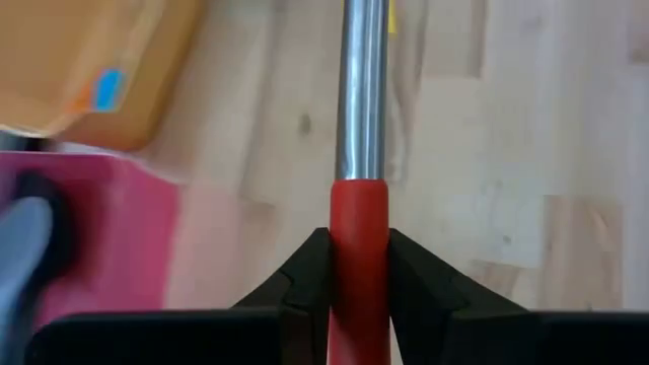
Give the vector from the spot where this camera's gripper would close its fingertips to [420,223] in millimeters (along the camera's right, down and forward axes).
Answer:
(54, 7, 116)

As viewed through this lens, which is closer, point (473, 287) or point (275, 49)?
point (473, 287)

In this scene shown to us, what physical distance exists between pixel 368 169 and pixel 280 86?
20.1cm

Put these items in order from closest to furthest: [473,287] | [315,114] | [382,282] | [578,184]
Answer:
[473,287] < [382,282] < [578,184] < [315,114]

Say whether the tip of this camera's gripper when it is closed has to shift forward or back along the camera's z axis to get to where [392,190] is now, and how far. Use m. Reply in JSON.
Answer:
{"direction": "forward", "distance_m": 0.125}

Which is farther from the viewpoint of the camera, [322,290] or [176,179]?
[176,179]

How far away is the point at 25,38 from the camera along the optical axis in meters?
0.293

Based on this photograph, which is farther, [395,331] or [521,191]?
[521,191]

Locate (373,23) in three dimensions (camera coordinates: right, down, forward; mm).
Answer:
(15, -52, 105)

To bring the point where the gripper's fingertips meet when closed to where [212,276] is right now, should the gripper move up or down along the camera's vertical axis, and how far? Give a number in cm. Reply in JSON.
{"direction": "down", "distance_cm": 5.2}

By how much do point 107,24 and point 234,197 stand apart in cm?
23.8

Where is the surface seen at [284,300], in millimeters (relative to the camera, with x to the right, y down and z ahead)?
(-8, 22, 62)

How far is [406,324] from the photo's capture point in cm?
7.8

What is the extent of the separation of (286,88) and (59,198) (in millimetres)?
219

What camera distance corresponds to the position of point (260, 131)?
10.62 inches

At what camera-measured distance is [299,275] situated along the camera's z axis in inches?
2.83

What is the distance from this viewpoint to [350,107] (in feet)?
0.330

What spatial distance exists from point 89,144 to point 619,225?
15.07 inches

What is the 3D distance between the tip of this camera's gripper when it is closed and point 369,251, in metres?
0.022

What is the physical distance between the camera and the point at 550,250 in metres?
0.203

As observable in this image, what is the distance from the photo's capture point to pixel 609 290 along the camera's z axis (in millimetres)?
192

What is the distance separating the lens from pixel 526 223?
8.23 inches

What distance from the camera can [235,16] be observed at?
0.298 m

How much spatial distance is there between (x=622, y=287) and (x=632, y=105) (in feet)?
0.372

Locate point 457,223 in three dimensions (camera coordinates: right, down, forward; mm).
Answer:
(87, 25, 220)

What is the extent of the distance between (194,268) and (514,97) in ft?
0.886

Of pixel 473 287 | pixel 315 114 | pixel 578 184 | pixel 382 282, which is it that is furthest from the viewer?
pixel 315 114
